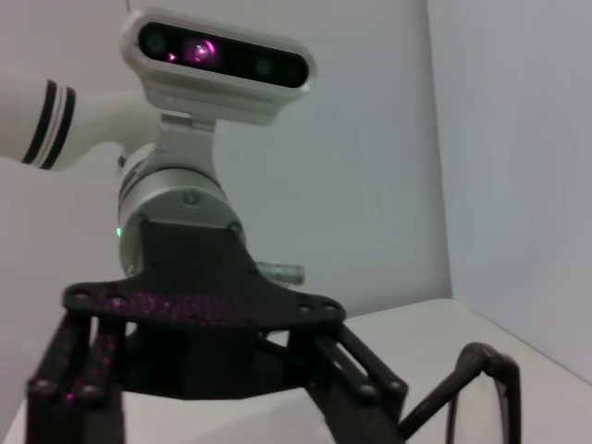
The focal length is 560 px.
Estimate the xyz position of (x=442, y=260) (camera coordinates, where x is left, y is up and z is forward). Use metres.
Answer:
(-0.208, -0.055, 0.831)

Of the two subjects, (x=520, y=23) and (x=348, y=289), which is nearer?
(x=520, y=23)

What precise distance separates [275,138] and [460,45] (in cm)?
25.4

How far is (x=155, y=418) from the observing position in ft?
1.983

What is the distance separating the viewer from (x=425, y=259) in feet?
2.696

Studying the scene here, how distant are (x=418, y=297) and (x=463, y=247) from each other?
4.16 inches

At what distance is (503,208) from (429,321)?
7.54 inches

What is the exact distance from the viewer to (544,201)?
596mm

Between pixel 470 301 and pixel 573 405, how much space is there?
254 mm

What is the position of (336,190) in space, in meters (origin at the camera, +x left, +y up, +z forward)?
(-0.046, 0.045, 0.760)

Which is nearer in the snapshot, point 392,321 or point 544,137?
point 544,137

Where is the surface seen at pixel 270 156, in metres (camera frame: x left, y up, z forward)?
(0.041, 0.086, 0.725)

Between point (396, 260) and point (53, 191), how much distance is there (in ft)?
1.513

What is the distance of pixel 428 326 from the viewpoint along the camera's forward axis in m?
0.750

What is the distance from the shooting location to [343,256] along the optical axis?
30.83 inches

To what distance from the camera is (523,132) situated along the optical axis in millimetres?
607

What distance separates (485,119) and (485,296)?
9.34 inches

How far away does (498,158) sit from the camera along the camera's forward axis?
0.660 metres

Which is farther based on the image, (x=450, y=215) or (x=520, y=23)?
(x=450, y=215)

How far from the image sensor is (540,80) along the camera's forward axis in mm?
564

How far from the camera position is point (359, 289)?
2.627 ft
